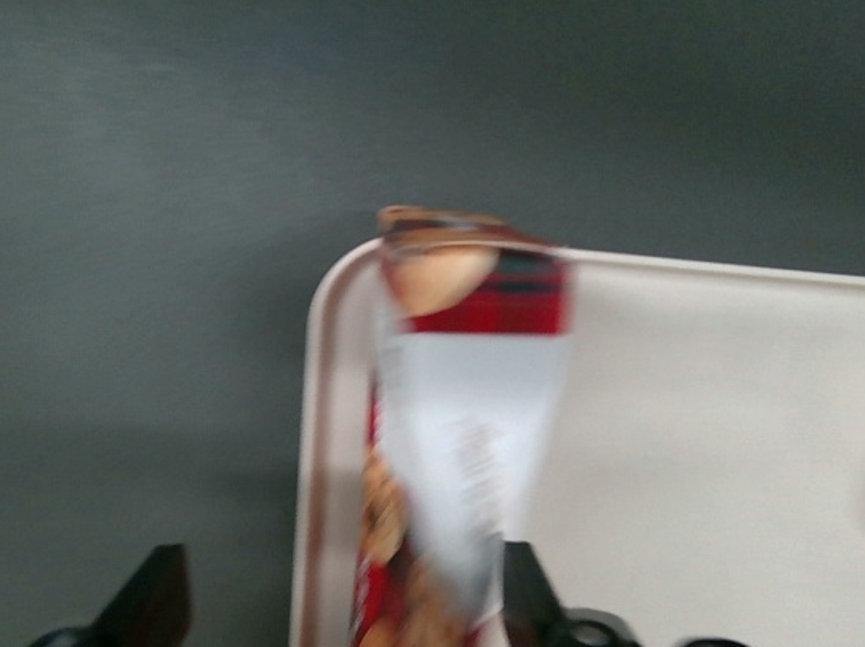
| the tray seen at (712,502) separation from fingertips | 19.1 centimeters |
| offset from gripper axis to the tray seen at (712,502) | right by 15.7 centimeters, down by 3.0 centimeters |
